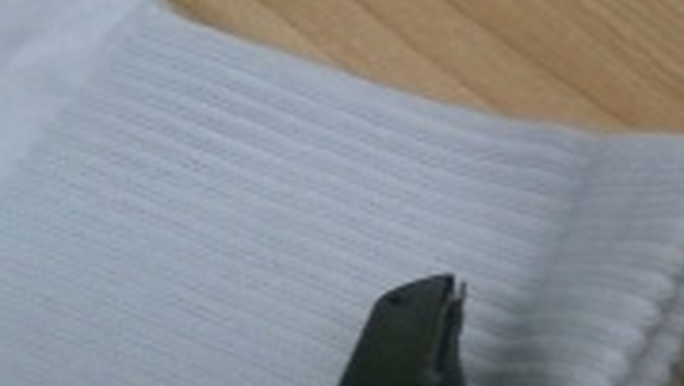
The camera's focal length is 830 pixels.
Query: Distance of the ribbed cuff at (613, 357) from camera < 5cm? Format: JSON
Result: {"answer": false}
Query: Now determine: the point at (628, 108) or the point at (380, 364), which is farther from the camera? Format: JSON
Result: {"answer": "point at (628, 108)"}
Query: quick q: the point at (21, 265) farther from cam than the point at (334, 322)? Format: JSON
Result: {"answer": true}
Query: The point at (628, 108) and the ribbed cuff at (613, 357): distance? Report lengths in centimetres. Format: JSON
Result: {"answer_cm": 5.8}
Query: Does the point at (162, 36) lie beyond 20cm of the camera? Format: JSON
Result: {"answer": false}
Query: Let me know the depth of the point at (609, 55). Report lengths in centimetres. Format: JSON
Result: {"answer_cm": 13.6}
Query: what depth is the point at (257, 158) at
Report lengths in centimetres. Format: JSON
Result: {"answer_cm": 13.9}
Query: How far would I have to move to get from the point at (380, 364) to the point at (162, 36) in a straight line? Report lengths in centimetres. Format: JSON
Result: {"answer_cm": 9.5}
